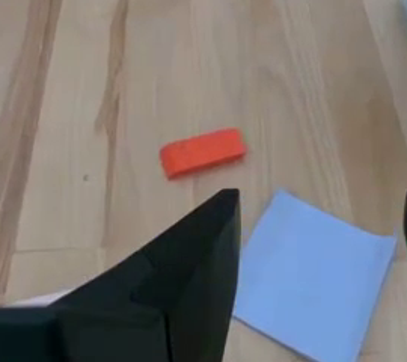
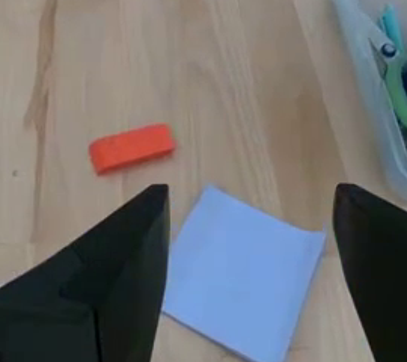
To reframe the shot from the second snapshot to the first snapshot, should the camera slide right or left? left
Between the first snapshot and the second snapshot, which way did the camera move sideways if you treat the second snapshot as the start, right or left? left
